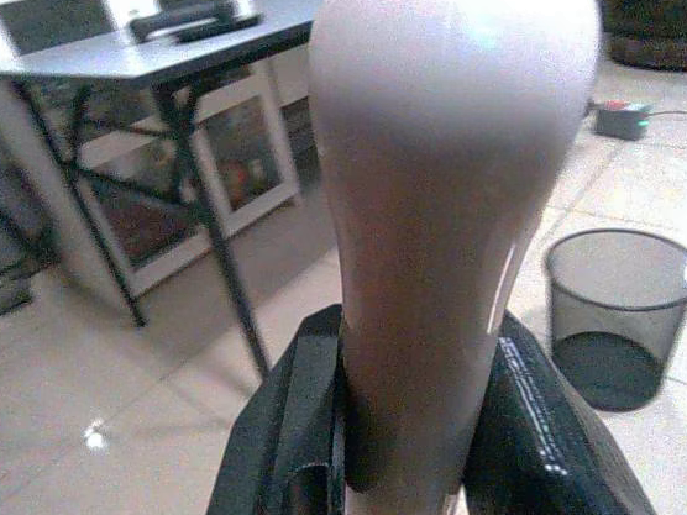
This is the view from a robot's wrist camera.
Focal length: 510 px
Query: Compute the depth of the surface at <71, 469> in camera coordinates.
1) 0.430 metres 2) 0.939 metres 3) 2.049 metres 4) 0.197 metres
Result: 2)
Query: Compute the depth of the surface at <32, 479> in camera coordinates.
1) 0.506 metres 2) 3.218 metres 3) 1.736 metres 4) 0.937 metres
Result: 4)
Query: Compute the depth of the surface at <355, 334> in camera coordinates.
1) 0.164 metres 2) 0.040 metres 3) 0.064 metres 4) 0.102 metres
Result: 3)
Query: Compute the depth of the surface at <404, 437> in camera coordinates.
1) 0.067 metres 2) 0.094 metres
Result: 1)
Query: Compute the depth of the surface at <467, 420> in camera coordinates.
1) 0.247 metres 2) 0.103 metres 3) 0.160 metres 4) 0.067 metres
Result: 4)
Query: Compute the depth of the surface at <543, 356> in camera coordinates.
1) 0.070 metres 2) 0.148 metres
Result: 1)
